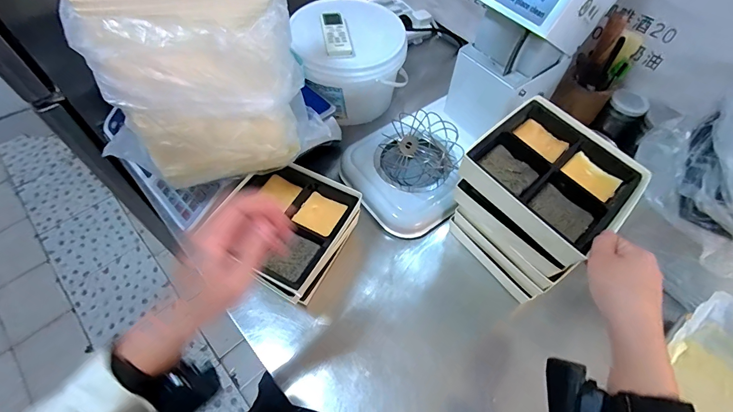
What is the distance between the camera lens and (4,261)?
4.404ft

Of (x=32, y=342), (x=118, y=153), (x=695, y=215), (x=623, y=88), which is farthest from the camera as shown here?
(x=32, y=342)

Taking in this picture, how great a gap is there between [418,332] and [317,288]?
6.83 inches

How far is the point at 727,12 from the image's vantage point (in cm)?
55.3

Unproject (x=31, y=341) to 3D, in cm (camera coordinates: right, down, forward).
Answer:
(-105.9, 42.8, 116.3)

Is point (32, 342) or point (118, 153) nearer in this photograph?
point (118, 153)

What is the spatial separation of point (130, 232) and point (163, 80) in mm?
1333

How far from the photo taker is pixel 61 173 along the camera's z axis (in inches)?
62.00

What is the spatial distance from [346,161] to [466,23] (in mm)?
504

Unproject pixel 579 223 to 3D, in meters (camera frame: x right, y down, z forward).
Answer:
(0.252, 0.021, 0.436)

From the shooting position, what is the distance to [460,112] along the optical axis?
0.730m

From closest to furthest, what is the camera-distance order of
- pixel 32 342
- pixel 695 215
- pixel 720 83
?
1. pixel 695 215
2. pixel 720 83
3. pixel 32 342

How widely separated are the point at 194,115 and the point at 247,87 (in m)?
0.071

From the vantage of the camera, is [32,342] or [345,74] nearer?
[345,74]

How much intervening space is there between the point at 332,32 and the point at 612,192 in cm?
51.1

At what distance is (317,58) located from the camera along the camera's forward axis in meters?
0.650

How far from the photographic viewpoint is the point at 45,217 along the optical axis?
1.463 meters

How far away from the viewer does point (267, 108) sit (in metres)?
0.435

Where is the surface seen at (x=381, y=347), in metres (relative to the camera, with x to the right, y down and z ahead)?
(0.023, 0.211, 0.552)

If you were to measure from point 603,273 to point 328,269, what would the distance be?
0.388 meters

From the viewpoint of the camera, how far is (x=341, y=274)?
0.608 metres

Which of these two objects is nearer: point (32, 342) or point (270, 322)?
point (270, 322)

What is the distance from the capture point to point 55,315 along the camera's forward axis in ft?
4.088
